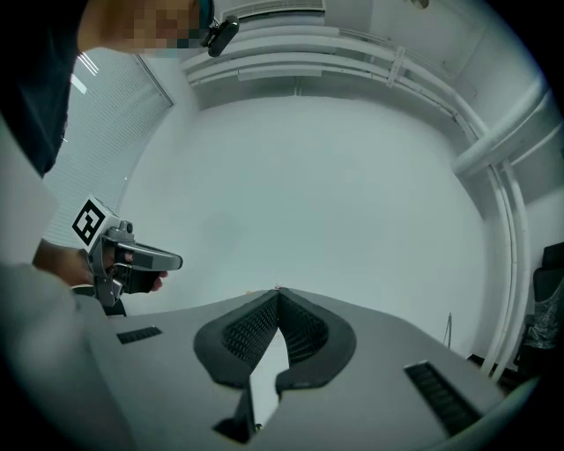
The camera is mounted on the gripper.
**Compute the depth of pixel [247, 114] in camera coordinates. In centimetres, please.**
Roughly 104.2cm

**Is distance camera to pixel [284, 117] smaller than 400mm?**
No

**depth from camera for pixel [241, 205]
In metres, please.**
Roughly 0.786m

